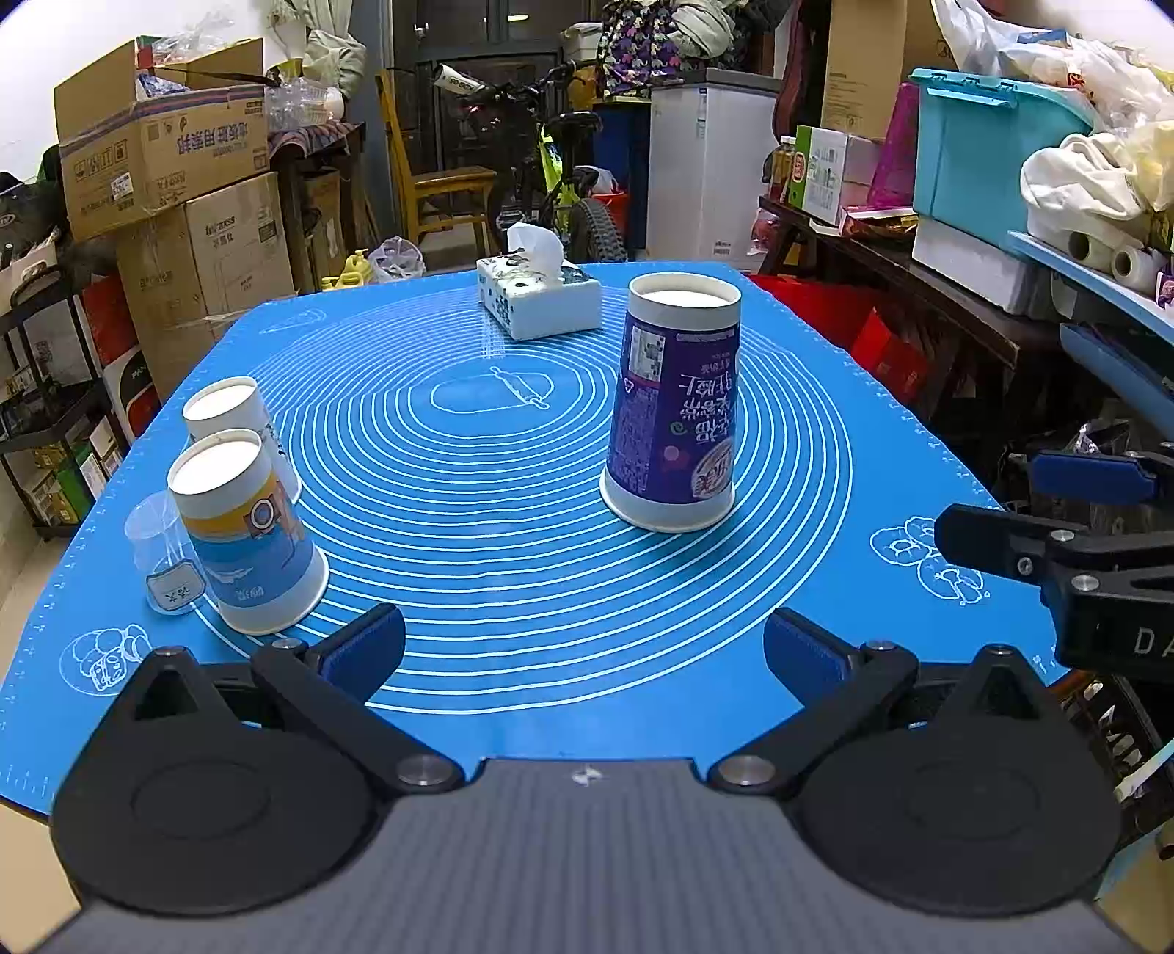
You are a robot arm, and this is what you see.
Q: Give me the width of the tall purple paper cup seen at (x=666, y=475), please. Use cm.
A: 6.2
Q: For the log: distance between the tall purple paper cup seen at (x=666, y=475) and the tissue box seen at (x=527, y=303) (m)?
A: 0.267
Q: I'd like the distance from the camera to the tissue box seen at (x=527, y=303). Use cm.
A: 47.6
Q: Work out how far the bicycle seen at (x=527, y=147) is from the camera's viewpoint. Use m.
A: 1.428
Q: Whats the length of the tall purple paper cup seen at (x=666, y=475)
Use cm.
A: 14.0
